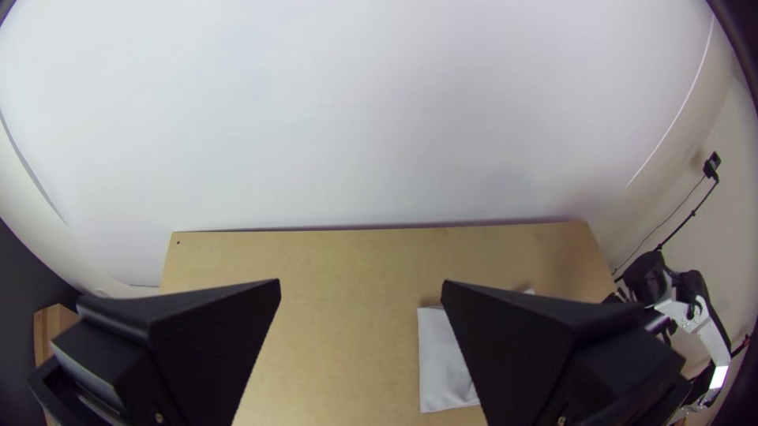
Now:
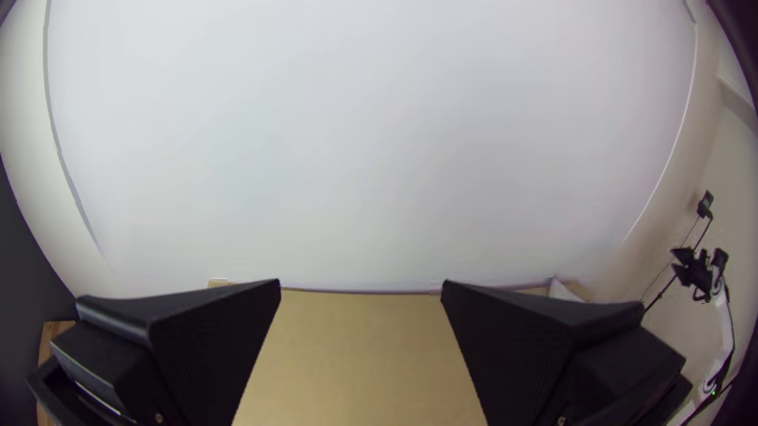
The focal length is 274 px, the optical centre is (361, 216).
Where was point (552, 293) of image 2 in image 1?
[557, 230]
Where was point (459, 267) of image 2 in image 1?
[458, 197]
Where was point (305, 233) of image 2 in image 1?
[269, 164]
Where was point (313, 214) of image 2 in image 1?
[275, 139]
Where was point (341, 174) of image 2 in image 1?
[305, 84]
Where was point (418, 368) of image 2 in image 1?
[413, 320]
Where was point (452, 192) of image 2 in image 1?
[451, 105]
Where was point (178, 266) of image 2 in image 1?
[139, 221]
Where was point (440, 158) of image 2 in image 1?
[437, 61]
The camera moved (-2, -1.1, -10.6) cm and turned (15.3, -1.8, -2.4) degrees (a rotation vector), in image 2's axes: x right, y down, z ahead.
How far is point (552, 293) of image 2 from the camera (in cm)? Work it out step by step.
Match in image 1: (557, 230)
Lens distortion: too large to triangulate
Depth ~ 70.5 cm
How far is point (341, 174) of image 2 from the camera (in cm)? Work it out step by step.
Match in image 1: (305, 84)
Lens distortion: too large to triangulate
Depth ~ 45.0 cm
